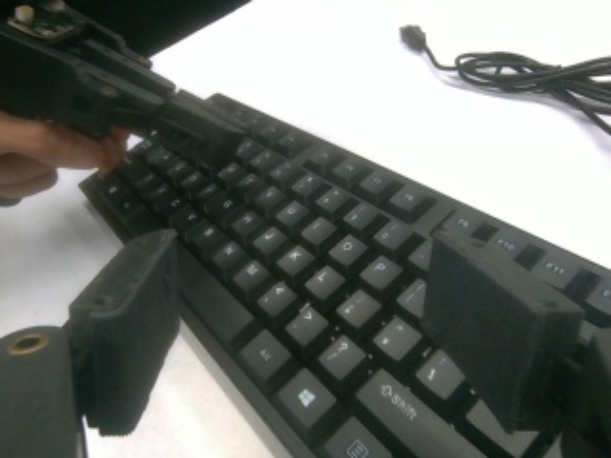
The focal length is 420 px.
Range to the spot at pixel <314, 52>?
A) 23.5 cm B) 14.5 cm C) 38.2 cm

C

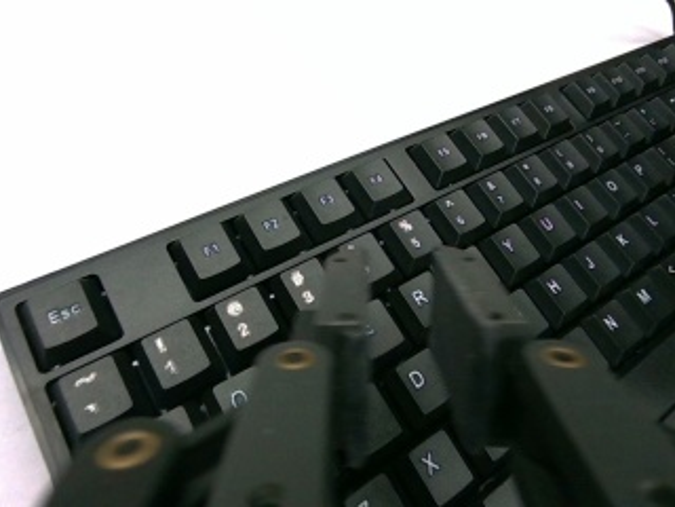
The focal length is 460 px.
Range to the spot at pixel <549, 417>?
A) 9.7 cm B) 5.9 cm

B

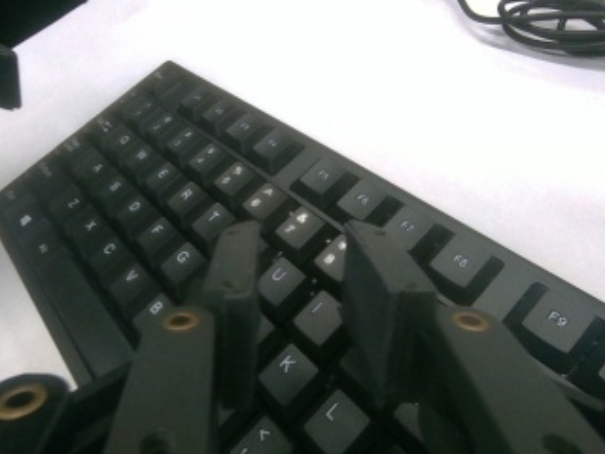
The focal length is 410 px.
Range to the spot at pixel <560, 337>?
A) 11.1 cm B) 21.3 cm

A

